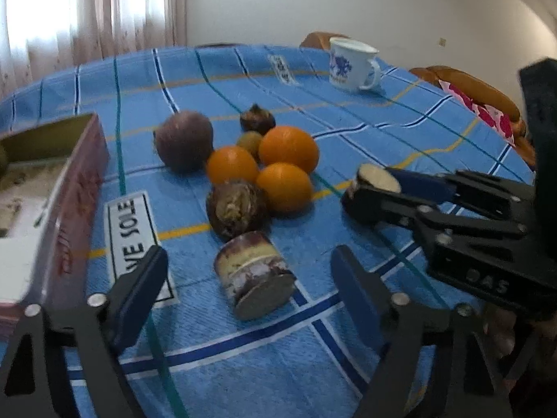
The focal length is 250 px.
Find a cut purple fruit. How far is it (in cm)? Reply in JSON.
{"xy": [253, 273], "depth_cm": 10.1}
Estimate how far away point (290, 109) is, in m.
0.33
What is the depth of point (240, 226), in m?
0.14
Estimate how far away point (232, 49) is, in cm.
43.3
